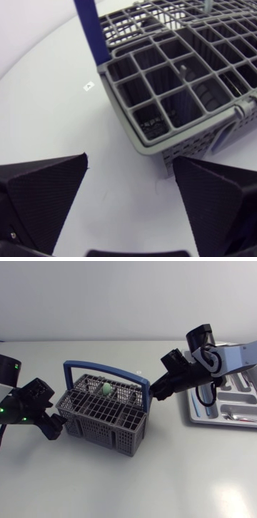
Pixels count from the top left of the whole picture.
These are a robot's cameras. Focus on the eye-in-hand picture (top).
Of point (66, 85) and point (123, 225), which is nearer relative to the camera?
point (123, 225)

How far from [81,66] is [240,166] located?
0.315m

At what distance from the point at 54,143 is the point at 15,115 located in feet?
0.522

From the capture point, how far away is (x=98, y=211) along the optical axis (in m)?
0.173

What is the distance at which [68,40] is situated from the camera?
37.0 centimetres

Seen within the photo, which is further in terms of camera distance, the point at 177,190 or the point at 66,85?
the point at 66,85

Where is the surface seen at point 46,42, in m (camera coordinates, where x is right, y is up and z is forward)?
(-0.265, 0.266, 0.414)

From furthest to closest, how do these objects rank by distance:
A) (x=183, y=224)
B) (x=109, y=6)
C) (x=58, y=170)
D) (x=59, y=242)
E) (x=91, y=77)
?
1. (x=109, y=6)
2. (x=91, y=77)
3. (x=59, y=242)
4. (x=183, y=224)
5. (x=58, y=170)

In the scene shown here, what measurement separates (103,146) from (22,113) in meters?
0.214

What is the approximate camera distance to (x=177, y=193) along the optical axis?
16.0cm

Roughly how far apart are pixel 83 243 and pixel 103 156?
118mm

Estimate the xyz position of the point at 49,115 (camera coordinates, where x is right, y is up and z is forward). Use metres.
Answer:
(-0.139, 0.021, 0.260)

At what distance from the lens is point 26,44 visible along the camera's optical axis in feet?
1.382

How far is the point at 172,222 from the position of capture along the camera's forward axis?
0.147 meters

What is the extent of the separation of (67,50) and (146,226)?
0.388m

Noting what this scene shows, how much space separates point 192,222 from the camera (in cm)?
7.2

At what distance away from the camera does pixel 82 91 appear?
10.33 inches

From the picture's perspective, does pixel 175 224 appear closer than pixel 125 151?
Yes

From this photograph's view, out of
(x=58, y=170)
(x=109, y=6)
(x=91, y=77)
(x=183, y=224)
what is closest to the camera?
(x=58, y=170)

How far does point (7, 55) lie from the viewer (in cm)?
39.4

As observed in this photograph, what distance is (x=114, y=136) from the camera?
0.210m

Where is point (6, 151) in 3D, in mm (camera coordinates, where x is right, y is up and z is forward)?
(-246, -50, 257)

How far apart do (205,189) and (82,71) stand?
290 millimetres
